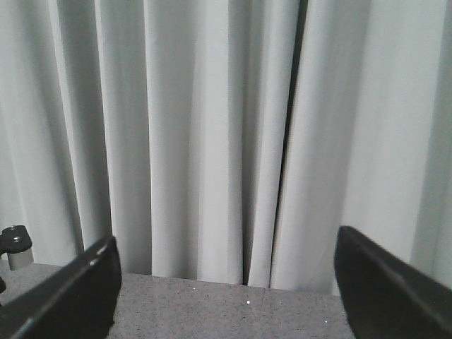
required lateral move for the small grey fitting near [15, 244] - Left
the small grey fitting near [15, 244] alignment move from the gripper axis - 231 mm to the left, 147 mm down
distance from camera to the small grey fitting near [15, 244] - 382 mm
